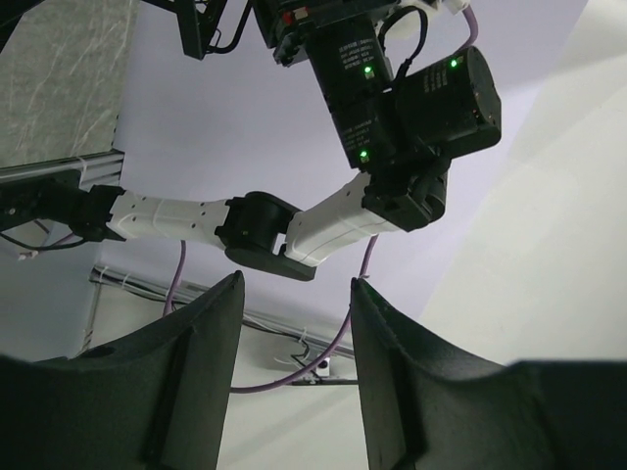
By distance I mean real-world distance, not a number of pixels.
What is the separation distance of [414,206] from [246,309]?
2.561 ft

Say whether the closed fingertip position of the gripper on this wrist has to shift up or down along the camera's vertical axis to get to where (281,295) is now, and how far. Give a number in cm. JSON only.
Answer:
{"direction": "down", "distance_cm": 13.8}

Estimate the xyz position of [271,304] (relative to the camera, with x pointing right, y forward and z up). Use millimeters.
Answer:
(-109, 1041, -180)

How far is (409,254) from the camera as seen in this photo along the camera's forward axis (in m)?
1.046

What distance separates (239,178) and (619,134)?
999mm

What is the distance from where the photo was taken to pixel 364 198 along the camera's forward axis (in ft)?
1.236

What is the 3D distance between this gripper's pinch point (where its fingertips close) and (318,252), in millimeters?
346

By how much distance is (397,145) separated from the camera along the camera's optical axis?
0.305 metres

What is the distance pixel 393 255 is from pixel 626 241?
27.53 inches

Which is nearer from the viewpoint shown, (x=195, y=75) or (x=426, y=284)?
(x=195, y=75)

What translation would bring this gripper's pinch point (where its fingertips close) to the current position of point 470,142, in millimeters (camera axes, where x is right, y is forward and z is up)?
(127, 142, 90)

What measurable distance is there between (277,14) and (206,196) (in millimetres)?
690

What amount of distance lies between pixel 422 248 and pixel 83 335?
3.069 ft

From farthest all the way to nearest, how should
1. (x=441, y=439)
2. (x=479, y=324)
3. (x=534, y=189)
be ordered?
(x=479, y=324) → (x=534, y=189) → (x=441, y=439)

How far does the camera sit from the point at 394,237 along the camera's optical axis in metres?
1.021

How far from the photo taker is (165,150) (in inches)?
34.82

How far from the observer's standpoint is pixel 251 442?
123.2cm

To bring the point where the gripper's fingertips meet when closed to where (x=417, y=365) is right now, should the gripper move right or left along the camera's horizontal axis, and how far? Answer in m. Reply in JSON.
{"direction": "right", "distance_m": 0.024}

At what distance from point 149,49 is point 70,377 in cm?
93.3

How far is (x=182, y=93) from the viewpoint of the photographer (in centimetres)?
84.6

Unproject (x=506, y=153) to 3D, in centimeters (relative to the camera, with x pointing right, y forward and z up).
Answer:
(49.7, 97.2, 21.5)

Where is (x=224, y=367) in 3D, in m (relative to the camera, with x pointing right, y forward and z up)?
(-0.027, 0.119, -0.040)

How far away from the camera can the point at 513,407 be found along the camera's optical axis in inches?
1.38

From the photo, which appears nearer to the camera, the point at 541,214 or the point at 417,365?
the point at 417,365

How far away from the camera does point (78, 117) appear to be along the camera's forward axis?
656mm

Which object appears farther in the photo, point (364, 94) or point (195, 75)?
point (195, 75)

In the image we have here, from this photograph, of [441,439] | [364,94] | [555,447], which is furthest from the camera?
[364,94]
